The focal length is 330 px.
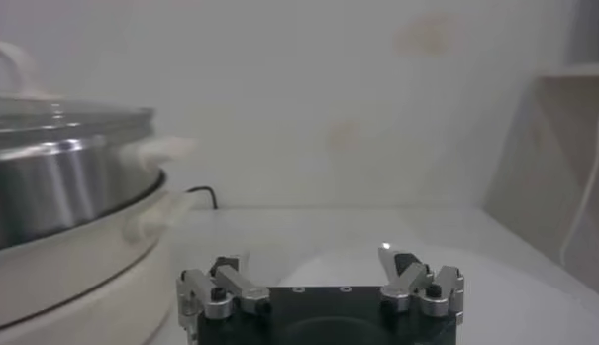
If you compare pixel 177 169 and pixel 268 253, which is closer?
pixel 268 253

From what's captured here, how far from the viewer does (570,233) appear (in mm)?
655

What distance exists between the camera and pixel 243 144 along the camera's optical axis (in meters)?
0.627

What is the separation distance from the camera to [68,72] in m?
0.625

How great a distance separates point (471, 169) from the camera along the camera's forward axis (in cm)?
63.7

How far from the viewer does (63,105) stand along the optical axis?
275 millimetres

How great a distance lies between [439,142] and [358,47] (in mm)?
234

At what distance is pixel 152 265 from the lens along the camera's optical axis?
1.053 feet

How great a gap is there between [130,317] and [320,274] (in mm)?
208

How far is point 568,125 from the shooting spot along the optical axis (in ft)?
2.001

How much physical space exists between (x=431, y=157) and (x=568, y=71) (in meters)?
0.245

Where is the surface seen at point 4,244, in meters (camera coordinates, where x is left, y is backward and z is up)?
(0.191, -0.208, -0.046)

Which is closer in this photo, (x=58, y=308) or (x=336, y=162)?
(x=58, y=308)

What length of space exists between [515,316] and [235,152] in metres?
0.497

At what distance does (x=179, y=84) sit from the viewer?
0.614 meters

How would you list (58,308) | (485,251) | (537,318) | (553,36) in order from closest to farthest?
(58,308) < (537,318) < (485,251) < (553,36)

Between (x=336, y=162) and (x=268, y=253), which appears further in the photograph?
(x=336, y=162)

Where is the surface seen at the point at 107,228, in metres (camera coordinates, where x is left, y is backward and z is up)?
(0.155, -0.261, -0.045)

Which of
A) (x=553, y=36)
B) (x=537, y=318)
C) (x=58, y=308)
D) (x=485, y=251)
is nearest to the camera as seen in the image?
(x=58, y=308)

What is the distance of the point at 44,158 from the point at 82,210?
0.151ft

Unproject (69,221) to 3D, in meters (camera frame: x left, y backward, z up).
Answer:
(0.167, -0.234, -0.036)

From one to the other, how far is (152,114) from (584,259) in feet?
2.809

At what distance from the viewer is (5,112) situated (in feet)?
0.752
